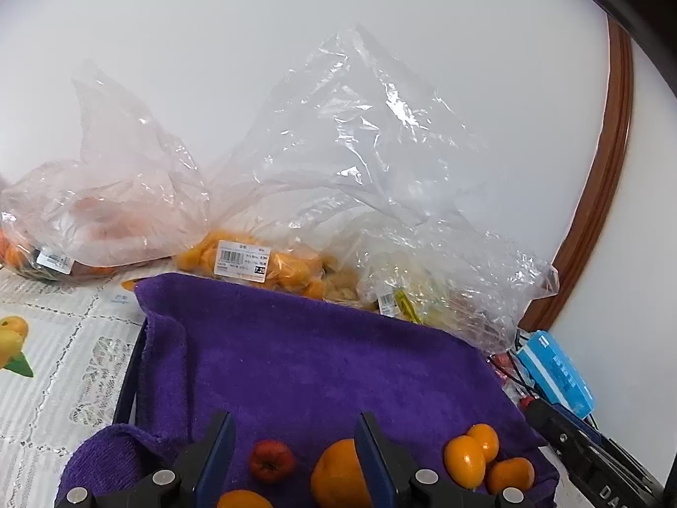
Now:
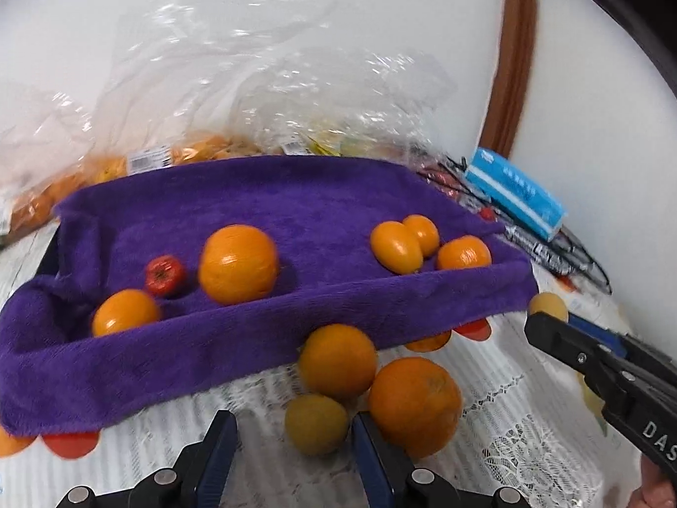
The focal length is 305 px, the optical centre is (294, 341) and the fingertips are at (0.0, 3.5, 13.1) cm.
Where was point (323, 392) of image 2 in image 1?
out of view
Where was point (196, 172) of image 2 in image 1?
[295, 308]
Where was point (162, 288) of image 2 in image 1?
[270, 478]
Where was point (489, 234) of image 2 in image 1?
[535, 448]
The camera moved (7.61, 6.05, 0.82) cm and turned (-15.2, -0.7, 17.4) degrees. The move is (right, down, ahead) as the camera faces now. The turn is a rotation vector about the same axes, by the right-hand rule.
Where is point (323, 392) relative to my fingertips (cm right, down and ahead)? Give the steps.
In image 1: out of view, so can't triangulate
Estimated depth ≈ 12.3 cm
Right of the camera = (x − centre x) × depth / focal length = (323 − 294) × 12.3 / 305 = 1.2 cm
Down from the camera = (y − centre y) × depth / focal length = (392 − 341) × 12.3 / 305 = 2.1 cm
From the fingertips = (right, down, depth) − fingertips = (1.2, 2.1, 12.3) − (0.0, 3.5, 13.1) = (1.2, -1.4, -0.8) cm
If I closed now, would that point be between the fingertips? maybe
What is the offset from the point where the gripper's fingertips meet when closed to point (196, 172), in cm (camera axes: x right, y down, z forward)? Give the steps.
In image 1: (295, 308)
Lens distortion: too large to triangulate
Estimated depth ≈ 23.7 cm
Right of the camera ≈ -9.0 cm
Down from the camera ≈ -15.5 cm
From the fingertips = (right, down, depth) − fingertips = (-9.0, -15.5, 23.7) − (0.0, 3.5, 13.1) = (-9.0, -19.0, 10.6) cm
If I closed now, would that point be between the fingertips? no
